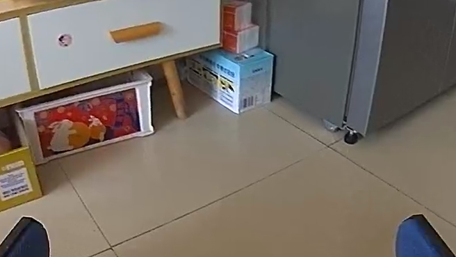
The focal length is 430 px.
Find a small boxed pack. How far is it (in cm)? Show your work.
Position in the image: (238, 80)
Endpoints: (229, 53), (229, 108)
Span in pixels = 108 - 53 = 55 px
True span ~ 16.2 cm
Distance = focal length * true span / span in pixels = 430 * 16.2 / 55 = 126.7 cm
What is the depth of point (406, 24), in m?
0.959
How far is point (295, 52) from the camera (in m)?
1.153
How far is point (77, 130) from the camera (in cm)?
100.4
